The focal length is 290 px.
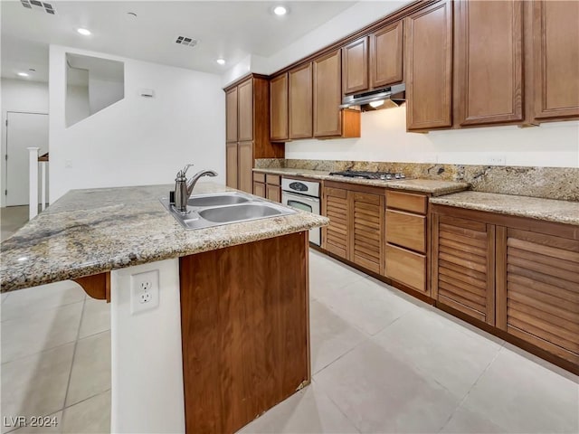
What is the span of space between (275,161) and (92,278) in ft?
13.8

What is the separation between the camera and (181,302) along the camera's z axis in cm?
108

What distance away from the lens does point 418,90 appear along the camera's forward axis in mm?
2580

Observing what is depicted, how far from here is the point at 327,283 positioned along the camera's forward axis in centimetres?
286

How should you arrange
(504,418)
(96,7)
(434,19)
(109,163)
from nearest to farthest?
(504,418), (434,19), (96,7), (109,163)

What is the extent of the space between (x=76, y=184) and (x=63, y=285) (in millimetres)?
2282

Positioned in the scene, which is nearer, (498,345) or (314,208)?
(498,345)

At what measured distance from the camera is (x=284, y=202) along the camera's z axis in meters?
4.11

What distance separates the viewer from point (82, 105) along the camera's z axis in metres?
6.54

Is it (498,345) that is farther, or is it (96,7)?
(96,7)

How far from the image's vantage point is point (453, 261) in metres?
2.14

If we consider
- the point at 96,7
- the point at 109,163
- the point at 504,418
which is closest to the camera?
the point at 504,418

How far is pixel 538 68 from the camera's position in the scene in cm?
188

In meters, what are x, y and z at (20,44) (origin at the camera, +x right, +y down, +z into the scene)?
(-3.95, -2.53, 4.24)

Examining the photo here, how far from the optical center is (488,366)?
173 cm

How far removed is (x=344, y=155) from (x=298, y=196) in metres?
0.82

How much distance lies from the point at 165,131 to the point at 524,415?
18.4 ft

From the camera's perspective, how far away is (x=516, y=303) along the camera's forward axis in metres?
1.81

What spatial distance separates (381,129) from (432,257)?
1697 mm

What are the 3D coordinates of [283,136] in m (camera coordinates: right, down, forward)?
(-0.09, -1.26, 4.54)

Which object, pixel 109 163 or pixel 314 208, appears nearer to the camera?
pixel 314 208

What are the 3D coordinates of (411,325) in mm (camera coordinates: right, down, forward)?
(904, 810, 2146)

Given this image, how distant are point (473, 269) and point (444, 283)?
0.89 feet
